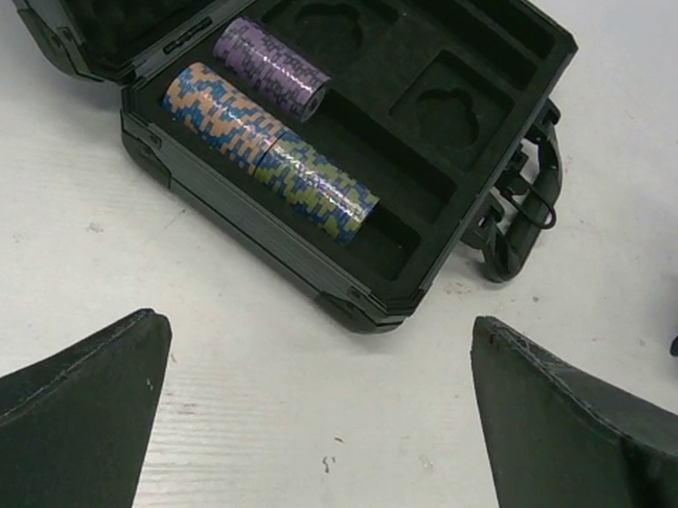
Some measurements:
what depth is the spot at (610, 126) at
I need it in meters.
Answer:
Estimated at 0.569 meters.
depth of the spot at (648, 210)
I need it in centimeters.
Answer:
Close to 53.3 centimeters.
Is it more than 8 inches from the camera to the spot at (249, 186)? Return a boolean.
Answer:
true
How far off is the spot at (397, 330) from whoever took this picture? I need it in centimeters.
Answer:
39.8 centimeters from the camera.
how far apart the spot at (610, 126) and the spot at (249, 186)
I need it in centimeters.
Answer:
Roughly 38.6 centimeters in a straight line.
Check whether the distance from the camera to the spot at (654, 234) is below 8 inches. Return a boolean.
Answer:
false
